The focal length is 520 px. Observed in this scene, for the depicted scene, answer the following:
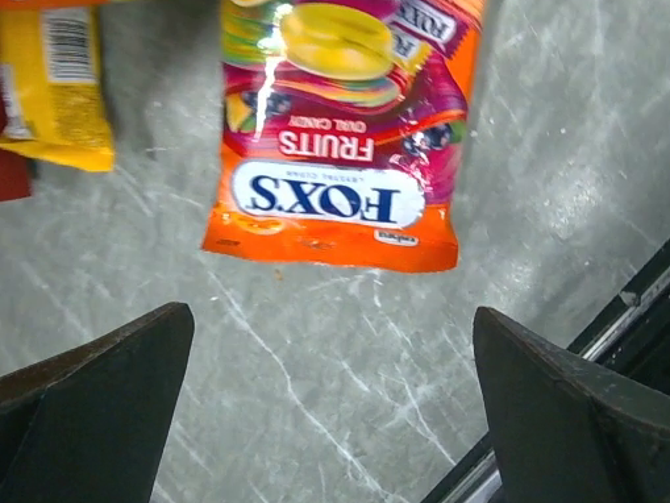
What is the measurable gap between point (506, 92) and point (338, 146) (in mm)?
89

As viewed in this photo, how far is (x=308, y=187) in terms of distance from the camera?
0.260 meters

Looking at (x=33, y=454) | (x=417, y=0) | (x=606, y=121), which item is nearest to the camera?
(x=33, y=454)

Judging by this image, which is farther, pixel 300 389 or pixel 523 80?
pixel 300 389

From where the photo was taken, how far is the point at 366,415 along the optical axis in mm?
337

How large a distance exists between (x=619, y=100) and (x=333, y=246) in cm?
16.0

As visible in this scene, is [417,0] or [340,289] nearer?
[417,0]

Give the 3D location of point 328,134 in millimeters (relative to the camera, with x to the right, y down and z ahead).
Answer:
(-3, -55, 247)

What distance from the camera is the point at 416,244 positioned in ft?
0.869

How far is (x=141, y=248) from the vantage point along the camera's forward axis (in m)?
0.323

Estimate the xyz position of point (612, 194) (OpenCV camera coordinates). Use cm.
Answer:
(14.5, -3.0, 26.4)

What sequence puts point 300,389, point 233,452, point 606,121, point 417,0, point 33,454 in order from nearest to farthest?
point 33,454
point 417,0
point 606,121
point 300,389
point 233,452

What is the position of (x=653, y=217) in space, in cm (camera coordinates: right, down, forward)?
(16.8, -1.8, 26.4)

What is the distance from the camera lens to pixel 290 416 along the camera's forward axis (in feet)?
1.142

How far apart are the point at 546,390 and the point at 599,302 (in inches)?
8.55

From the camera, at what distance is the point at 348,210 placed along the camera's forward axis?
0.864 ft

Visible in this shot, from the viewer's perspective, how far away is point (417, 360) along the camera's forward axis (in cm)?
31.7

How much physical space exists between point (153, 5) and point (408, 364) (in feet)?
0.813

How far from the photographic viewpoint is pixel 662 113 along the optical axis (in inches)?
9.72

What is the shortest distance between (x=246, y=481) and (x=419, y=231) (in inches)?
9.29

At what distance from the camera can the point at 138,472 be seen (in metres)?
0.123

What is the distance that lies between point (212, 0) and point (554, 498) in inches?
10.53

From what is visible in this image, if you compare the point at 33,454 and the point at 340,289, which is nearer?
the point at 33,454
